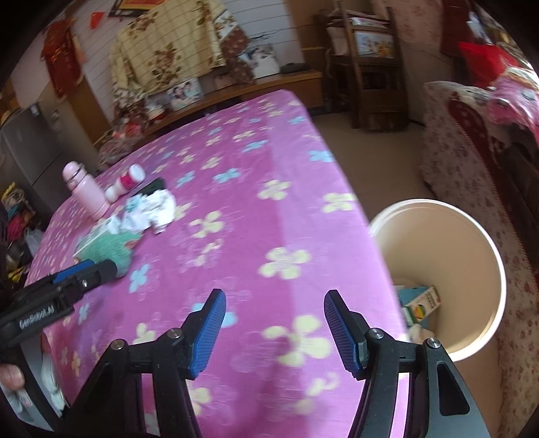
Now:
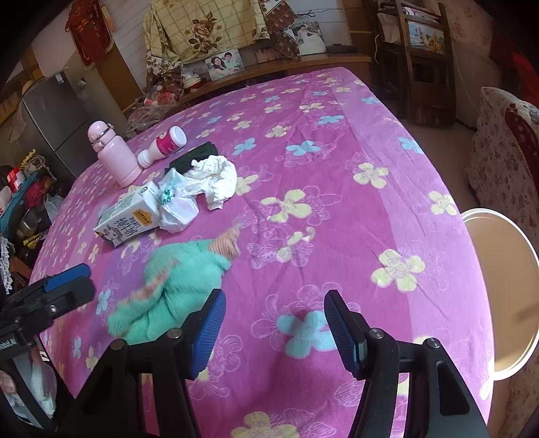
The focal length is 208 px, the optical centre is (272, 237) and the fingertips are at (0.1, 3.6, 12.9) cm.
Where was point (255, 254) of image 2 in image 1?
[182, 262]
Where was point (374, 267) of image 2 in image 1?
[262, 263]
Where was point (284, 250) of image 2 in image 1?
[200, 257]
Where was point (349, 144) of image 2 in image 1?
[262, 166]
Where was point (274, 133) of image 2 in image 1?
[208, 164]
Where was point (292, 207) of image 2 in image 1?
[210, 225]
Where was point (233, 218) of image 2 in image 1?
[170, 238]
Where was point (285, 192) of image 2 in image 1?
[207, 214]
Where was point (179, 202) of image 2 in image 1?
[133, 230]
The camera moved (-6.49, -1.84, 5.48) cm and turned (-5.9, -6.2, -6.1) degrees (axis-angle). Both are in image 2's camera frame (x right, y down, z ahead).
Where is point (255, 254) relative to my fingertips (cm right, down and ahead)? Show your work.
In image 1: (182, 262)
Lens distortion: too large to triangulate
Depth ~ 17.5 cm
Right of the camera = (x - centre x) * depth / focal length = (255 - 272) * 17.5 / 208 = -1.4 cm
Down from the camera = (y - centre y) * depth / focal length = (254 - 237) * 17.5 / 208 = 1.4 cm
From the fingertips = (right, down, depth) - fingertips = (-1.4, 1.4, 17.5) - (0.1, 3.6, 12.9) = (-1.5, -2.2, 4.6) cm
Between the fingers? no
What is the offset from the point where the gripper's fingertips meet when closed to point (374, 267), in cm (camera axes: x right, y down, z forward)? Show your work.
In image 1: (262, 263)
Lens distortion: too large to triangulate
Depth ~ 14.0 cm
Right of the camera ~ 7.5 cm
Down from the camera ~ 2.2 cm
From the fingertips = (right, down, depth) - fingertips = (7.5, 2.2, 14.0) - (0.1, 3.6, 12.9) = (7.4, -1.4, 1.1) cm
Between the fingers? no
